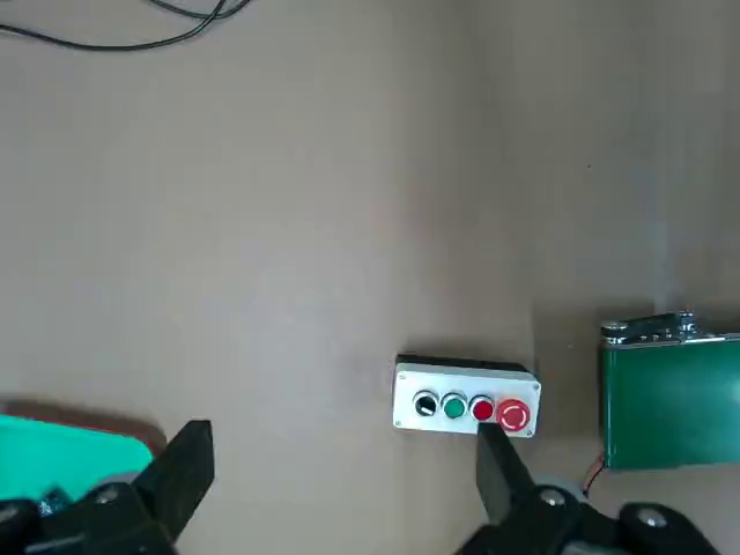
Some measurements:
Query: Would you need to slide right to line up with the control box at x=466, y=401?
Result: Yes.
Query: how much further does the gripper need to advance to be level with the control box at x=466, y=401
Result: Looks like 353 millimeters.
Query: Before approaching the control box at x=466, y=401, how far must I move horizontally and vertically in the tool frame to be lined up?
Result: You'd move 112 millimeters right and 132 millimeters down.
